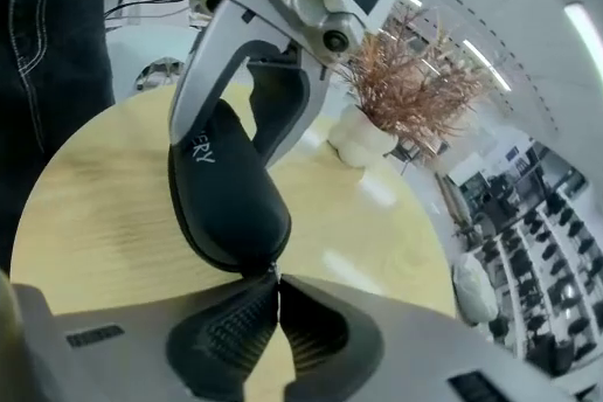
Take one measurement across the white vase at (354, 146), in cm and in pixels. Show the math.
Physical size ≈ 7.4 cm
Edge pixels: (343, 163), (372, 124)
Apparent size = √((372 - 343)² + (163 - 124)²) = 49 px
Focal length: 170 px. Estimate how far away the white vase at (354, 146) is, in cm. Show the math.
Depth = focal length × physical size / apparent size = 170 × 7.4 / 49 = 25.7 cm
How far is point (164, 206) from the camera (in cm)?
12.7
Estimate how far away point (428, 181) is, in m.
2.991
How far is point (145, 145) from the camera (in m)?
0.151
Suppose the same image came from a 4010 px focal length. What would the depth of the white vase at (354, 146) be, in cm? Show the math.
Depth = focal length × physical size / apparent size = 4010 × 7.4 / 49 = 605.6 cm
